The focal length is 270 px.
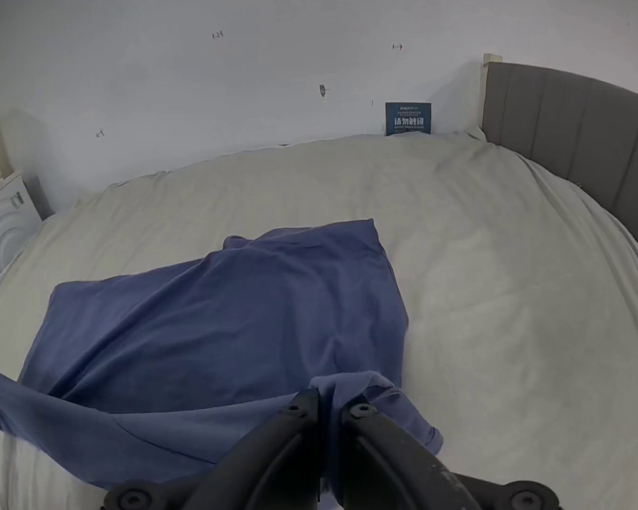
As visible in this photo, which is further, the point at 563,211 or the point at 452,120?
the point at 452,120

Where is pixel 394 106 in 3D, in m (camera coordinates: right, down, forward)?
(0.266, -0.551, 0.862)

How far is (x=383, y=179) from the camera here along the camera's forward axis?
0.529 metres

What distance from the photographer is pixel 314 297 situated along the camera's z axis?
0.294 m

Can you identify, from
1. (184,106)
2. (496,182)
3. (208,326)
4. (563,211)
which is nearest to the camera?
(208,326)

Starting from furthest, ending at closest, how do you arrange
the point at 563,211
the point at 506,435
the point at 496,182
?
the point at 496,182 > the point at 563,211 > the point at 506,435

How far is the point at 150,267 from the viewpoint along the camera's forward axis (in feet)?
1.311

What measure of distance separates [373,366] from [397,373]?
0.022 meters

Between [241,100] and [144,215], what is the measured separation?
1.788 feet

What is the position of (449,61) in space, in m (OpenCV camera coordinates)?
(0.457, -0.720, 0.738)

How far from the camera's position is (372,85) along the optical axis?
82.1cm

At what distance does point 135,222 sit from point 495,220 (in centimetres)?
76.3

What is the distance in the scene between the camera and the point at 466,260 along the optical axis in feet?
1.033

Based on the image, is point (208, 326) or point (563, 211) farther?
point (563, 211)

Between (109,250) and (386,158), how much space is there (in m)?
0.691

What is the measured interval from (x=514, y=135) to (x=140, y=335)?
97.2 centimetres

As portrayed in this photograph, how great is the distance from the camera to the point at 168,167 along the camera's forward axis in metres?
0.983

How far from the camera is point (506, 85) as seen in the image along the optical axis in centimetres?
58.6

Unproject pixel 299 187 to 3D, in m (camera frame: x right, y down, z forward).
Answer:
(-0.041, -0.144, 0.555)

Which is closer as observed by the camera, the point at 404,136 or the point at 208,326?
the point at 208,326

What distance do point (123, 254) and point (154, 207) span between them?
0.683 ft

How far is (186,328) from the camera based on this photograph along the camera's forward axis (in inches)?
11.48

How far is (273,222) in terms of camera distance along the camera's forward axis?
17.67 inches
